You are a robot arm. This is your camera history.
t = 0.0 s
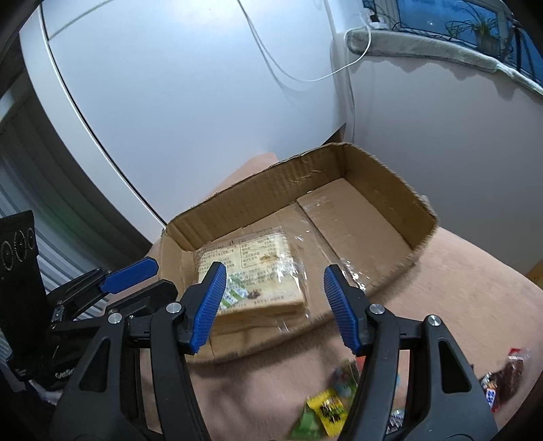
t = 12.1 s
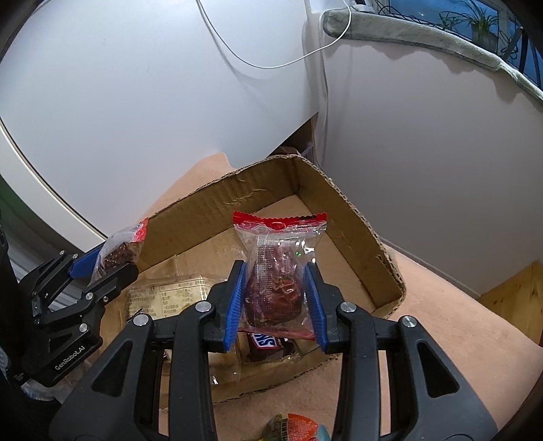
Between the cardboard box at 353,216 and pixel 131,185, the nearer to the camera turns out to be the cardboard box at 353,216.
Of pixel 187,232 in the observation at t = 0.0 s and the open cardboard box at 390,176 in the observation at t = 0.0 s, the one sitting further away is pixel 187,232 in the observation at t = 0.0 s.
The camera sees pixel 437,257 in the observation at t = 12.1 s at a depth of 24 inches.
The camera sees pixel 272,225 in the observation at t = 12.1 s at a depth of 4 inches.
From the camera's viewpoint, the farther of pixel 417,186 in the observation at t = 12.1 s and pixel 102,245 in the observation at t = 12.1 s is pixel 417,186 in the observation at t = 12.1 s.
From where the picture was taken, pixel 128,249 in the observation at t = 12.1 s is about 5 inches away.
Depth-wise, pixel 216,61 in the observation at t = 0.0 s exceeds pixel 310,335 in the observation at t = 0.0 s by 4 inches.
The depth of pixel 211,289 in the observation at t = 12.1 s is 3 inches.
